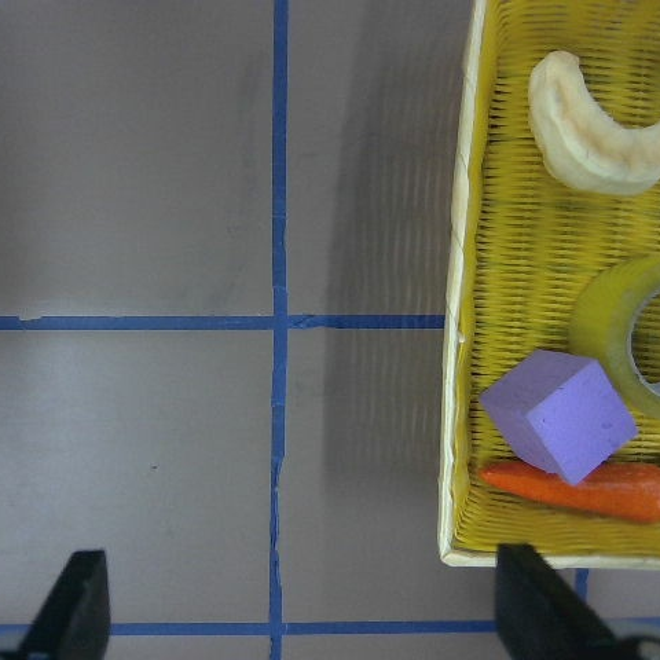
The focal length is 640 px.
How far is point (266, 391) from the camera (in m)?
0.474
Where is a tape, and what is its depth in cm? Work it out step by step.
Location: (609, 308)
Edges: (628, 261), (628, 402)
Size in pixels = 402 − 261 = 141 px
Real size ≈ 9.6 cm
Depth = focal length × real size / size in pixels = 640 × 9.6 / 141 = 43.6 cm
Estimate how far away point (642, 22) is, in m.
0.431
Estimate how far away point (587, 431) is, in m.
0.405
